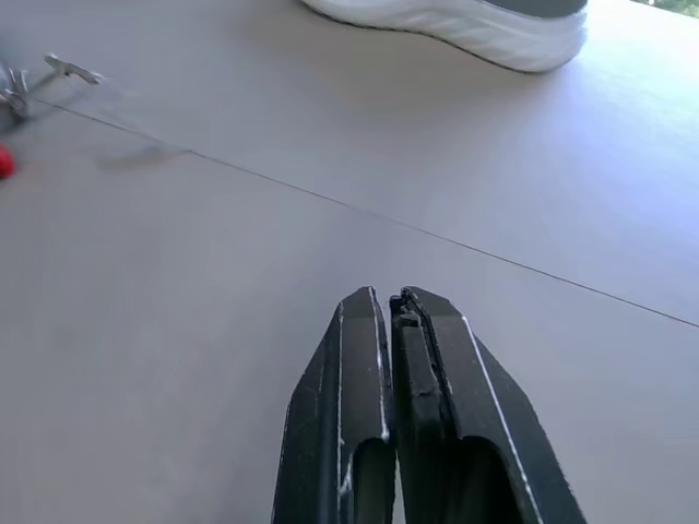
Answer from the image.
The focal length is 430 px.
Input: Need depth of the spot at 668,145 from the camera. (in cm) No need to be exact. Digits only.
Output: 27
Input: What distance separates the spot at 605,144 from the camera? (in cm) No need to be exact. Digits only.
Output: 26
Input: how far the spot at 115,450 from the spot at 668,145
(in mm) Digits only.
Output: 334
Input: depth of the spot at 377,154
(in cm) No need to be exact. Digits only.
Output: 22
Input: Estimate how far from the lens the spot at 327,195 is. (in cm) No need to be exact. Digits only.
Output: 20
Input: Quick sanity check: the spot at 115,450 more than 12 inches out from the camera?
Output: no
